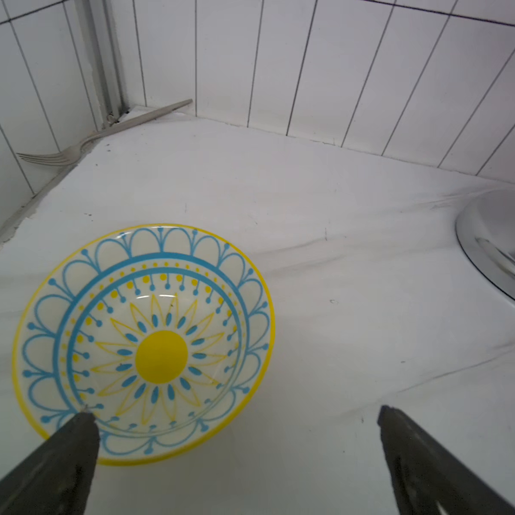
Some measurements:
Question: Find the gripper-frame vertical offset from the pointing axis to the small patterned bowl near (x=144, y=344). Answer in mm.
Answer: down: 38 millimetres

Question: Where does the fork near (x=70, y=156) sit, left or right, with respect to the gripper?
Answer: left

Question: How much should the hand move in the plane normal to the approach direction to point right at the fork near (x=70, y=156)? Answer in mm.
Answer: left: 176 millimetres; up: 39 millimetres

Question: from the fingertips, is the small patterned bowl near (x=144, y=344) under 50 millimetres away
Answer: no

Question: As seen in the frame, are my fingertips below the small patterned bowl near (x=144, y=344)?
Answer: yes

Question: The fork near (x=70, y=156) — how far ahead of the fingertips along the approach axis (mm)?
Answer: 271 millimetres

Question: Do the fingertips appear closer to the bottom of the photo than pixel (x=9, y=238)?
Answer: yes

